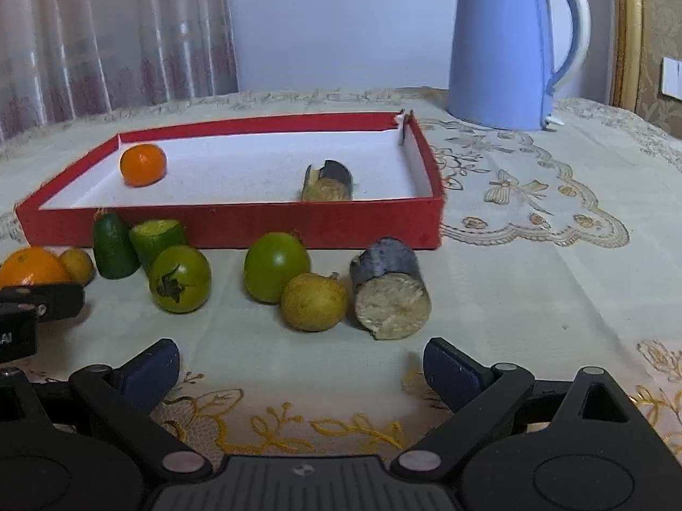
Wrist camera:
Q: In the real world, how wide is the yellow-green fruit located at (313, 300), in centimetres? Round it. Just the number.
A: 3
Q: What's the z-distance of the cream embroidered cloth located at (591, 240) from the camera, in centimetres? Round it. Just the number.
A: 24
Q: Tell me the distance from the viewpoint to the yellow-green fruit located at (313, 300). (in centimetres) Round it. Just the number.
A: 18
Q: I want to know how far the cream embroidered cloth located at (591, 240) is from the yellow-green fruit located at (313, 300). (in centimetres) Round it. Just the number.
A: 21
